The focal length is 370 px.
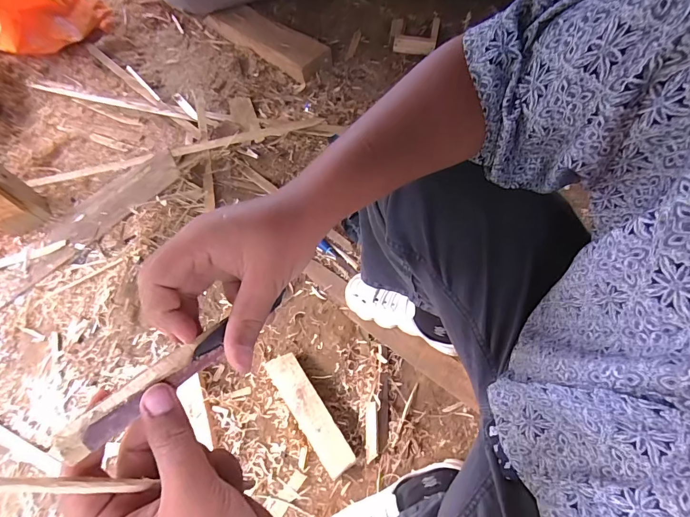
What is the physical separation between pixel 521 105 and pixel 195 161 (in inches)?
34.26

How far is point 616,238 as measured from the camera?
244mm

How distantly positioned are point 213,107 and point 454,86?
3.172 ft

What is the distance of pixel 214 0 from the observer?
1246mm

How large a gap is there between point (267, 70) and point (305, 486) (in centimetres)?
111.4

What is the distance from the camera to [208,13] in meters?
1.253

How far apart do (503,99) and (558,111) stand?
0.137 feet

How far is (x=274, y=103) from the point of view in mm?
1072

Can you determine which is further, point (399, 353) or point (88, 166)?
point (88, 166)

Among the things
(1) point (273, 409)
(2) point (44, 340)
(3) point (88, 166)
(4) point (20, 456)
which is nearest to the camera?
(1) point (273, 409)

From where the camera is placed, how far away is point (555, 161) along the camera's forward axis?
334 mm

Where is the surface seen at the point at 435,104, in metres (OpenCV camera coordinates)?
(0.070, -0.119, 0.287)

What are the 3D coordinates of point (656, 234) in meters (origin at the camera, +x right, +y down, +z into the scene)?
(0.180, -0.014, 0.216)

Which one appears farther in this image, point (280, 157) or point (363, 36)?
point (363, 36)

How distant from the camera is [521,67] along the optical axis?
0.285 meters

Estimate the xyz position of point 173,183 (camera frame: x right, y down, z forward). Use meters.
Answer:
(-0.420, -0.183, 0.912)

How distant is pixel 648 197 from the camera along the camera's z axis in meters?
0.271

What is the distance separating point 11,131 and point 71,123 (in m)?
0.143

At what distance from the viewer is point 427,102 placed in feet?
0.939

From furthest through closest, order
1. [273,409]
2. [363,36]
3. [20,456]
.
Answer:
[363,36] → [20,456] → [273,409]

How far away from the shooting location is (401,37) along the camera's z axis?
118.5cm

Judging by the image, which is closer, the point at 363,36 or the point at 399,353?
the point at 399,353

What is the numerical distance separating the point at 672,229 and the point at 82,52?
162.7 centimetres
